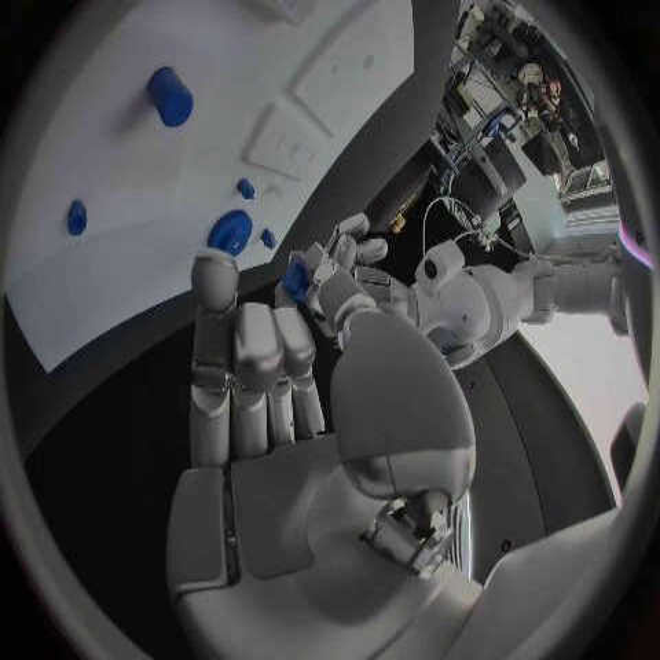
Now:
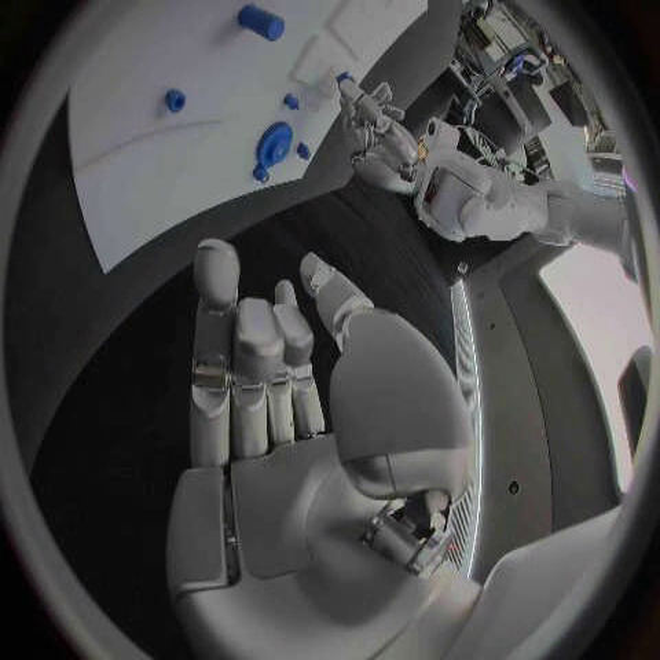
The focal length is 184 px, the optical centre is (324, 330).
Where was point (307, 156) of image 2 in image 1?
[272, 243]
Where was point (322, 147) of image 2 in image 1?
[291, 232]
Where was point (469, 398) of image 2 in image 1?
hidden
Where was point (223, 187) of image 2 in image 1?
[171, 283]
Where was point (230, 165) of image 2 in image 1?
[176, 261]
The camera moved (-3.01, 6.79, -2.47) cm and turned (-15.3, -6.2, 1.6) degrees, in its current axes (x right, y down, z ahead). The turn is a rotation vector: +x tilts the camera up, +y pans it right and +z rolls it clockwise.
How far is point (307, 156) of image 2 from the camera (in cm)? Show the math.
Match in image 1: (272, 243)
Lens distortion: too large to triangulate
Depth ~ 26.3 cm
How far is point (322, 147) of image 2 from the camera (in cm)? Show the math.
Match in image 1: (291, 232)
Lens distortion: too large to triangulate
Depth ~ 33.0 cm
